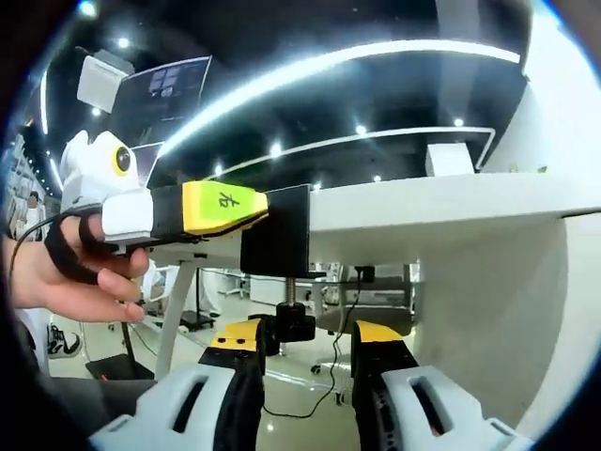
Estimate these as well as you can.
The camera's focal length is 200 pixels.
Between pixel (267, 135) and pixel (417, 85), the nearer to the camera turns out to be pixel (417, 85).
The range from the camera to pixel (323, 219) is four inches.
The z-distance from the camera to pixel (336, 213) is four inches.
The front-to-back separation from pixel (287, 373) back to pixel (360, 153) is one hundred one inches.
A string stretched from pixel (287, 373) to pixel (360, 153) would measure one hundred forty-one inches.
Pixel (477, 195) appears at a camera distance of three inches.
